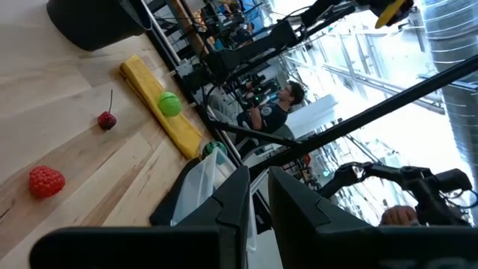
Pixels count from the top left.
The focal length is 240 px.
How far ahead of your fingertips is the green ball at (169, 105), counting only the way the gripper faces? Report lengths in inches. 15.4 in
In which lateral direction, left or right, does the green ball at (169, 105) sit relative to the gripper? Left
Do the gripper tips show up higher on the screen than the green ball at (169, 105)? No
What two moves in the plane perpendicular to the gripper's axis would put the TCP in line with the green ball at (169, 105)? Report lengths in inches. Left by 6.2 in, then down by 2.1 in
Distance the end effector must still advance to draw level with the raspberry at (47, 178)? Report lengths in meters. 0.083 m
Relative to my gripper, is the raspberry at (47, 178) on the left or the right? Left
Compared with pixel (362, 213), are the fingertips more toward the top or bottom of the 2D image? Top
